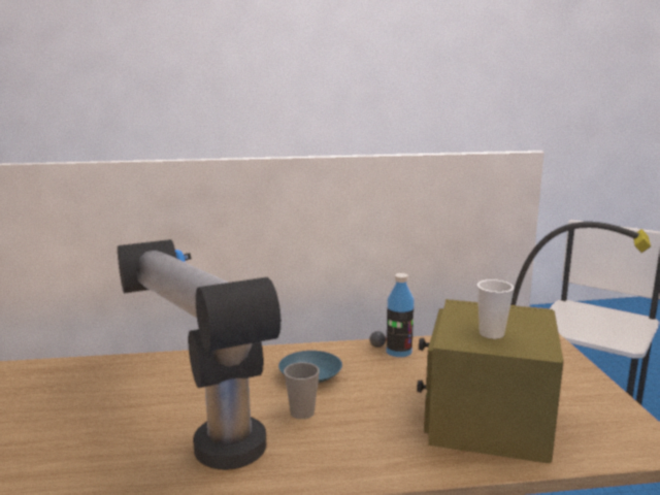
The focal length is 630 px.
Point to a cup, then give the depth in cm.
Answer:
(493, 306), 114.9 cm

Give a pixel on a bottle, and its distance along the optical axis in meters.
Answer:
(399, 319), 1.514 meters

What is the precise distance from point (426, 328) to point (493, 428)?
712mm

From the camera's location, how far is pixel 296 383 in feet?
4.095

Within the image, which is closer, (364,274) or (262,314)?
(262,314)

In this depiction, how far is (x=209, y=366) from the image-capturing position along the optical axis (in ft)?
3.505

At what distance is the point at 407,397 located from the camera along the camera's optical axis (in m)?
1.363

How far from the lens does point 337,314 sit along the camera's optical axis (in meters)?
1.805

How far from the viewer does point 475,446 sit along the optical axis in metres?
1.169

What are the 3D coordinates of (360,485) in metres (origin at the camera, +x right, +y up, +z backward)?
(0.053, -0.411, -1.085)

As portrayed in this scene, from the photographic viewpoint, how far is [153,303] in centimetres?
172.6

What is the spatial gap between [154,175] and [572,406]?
3.740ft

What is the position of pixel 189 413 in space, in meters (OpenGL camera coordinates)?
(-0.293, -0.345, -1.307)

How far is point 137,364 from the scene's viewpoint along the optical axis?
1.513 metres

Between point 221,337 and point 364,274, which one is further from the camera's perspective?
point 364,274

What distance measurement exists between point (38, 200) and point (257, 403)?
79.1 centimetres

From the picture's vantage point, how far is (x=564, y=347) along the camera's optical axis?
1.595 m

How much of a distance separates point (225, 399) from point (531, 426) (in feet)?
1.806

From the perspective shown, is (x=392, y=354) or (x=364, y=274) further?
(x=364, y=274)
